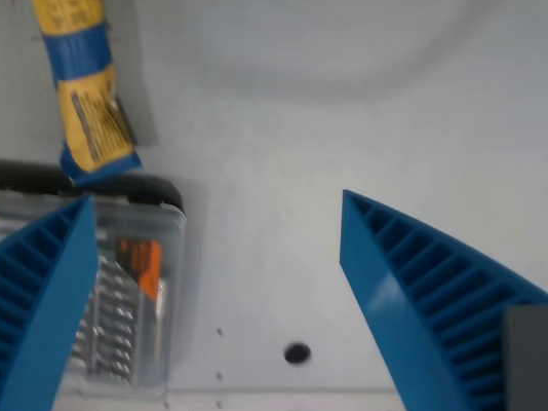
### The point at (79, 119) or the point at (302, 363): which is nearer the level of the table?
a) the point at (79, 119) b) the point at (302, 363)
b

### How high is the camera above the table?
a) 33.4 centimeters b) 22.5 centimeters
a

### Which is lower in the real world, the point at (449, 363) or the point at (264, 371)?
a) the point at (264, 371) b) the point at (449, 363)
a

